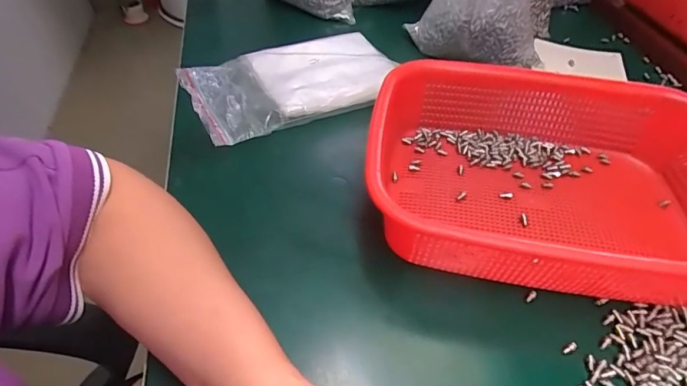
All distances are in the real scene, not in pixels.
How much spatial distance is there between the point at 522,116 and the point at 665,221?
0.150 meters

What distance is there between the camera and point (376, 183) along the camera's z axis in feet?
0.909

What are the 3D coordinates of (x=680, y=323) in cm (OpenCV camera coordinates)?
(23.6, 9.2, 29.3)

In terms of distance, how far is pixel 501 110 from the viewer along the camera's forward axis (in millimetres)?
406

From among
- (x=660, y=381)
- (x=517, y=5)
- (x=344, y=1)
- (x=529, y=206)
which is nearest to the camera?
(x=660, y=381)

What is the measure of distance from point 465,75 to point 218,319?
30.0cm

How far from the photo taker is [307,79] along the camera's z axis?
46.8 centimetres

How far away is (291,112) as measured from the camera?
0.427 m

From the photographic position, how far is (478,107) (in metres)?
0.408

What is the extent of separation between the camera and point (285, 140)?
42.6 cm

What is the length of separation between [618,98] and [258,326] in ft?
1.185

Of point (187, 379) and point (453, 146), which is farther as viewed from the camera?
point (453, 146)

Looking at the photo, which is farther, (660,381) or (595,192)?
(595,192)

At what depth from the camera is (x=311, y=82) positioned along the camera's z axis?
46.3 centimetres

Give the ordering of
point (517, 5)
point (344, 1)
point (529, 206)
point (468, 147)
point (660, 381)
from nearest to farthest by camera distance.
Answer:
point (660, 381)
point (529, 206)
point (468, 147)
point (517, 5)
point (344, 1)

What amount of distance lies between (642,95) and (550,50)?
0.682 feet

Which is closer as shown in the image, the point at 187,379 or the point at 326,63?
the point at 187,379

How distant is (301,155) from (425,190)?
13.0 centimetres

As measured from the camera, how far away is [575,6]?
61.5cm

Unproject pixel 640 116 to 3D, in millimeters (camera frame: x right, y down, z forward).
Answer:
(265, -69, 374)

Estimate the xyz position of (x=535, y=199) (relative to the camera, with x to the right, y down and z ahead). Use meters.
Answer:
(0.166, 0.006, 0.361)

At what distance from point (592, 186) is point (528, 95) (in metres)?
0.101

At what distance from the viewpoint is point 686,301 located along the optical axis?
298mm
